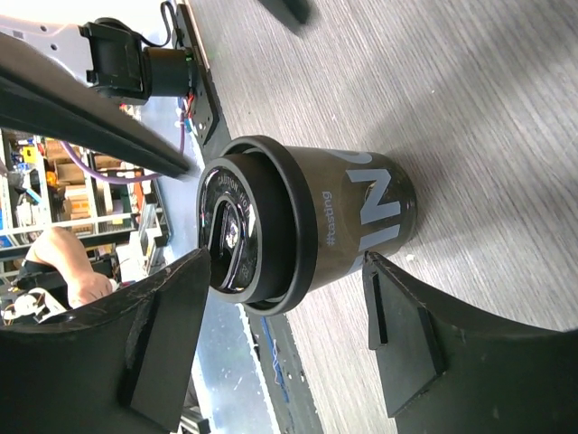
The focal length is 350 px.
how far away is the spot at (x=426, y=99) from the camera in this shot 0.191m or so.
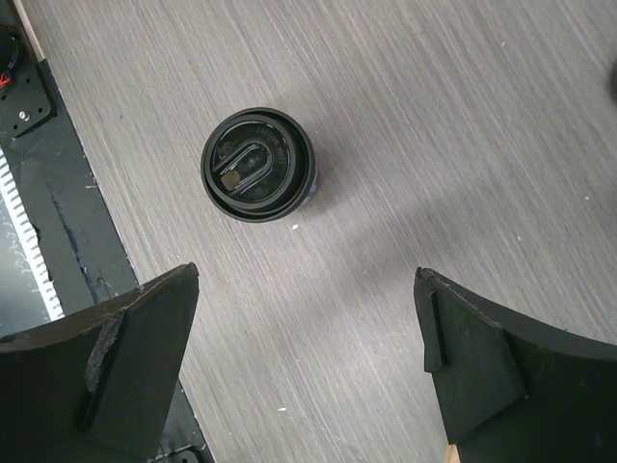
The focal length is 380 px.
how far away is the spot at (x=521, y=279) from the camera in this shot 0.333m or so.
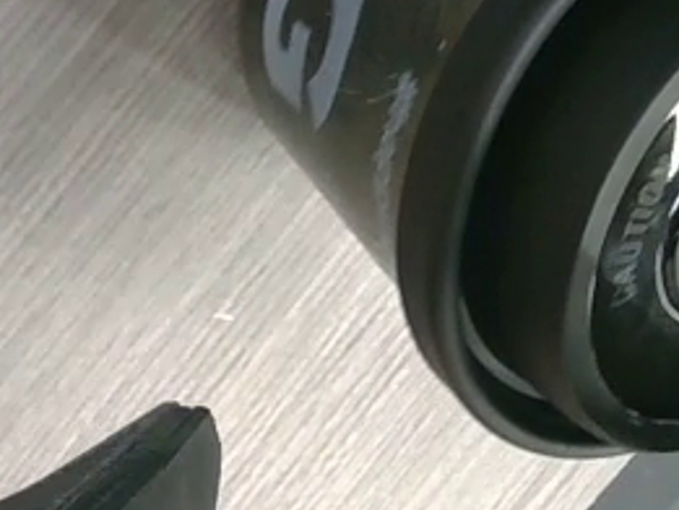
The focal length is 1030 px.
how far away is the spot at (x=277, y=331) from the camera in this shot 0.238m or so.
